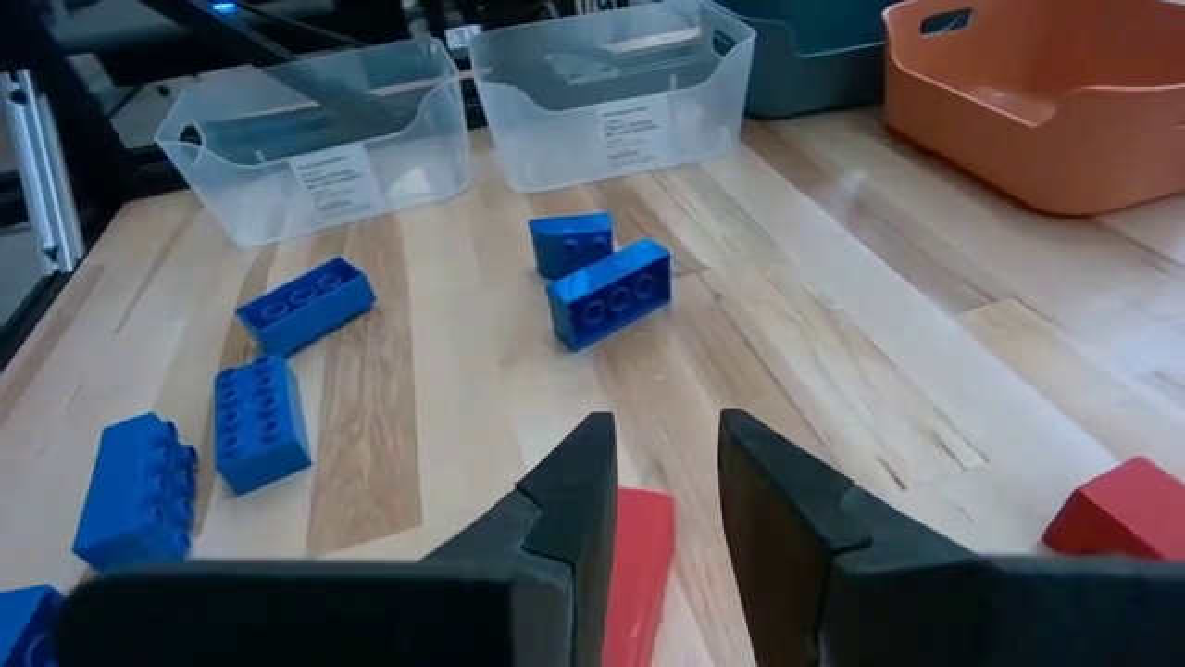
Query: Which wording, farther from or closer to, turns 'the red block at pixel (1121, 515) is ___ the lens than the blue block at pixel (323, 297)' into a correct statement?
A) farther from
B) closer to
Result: B
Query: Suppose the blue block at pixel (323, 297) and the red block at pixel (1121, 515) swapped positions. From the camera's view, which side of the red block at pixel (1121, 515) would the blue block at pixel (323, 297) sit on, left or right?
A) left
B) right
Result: B
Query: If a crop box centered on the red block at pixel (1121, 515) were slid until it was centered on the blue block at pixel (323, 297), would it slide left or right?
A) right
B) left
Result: B
